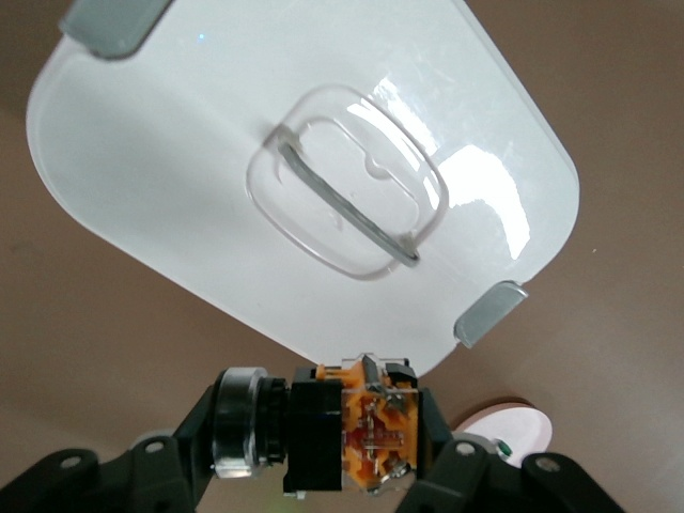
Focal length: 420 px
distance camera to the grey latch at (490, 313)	32.3 centimetres
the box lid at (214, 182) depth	24.2 centimetres
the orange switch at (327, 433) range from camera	12.9 centimetres
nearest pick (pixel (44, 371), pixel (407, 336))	pixel (407, 336)
